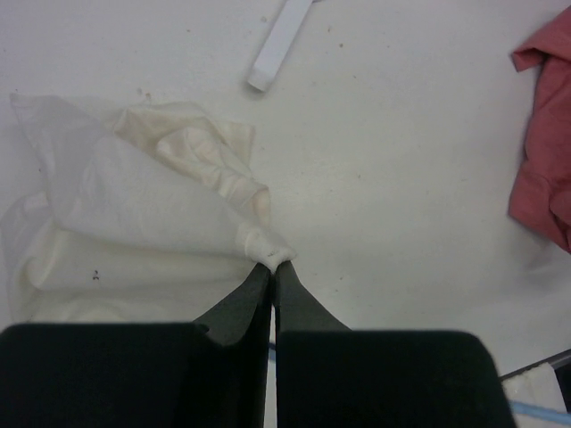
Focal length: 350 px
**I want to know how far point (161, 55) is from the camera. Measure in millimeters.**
Maybe 420 millimeters.

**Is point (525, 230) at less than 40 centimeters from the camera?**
no

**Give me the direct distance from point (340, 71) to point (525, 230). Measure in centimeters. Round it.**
35 centimeters or so.

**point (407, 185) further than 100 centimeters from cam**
no

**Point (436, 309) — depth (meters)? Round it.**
About 0.46 meters from the camera.

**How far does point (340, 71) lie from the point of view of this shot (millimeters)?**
That's 468 millimeters.

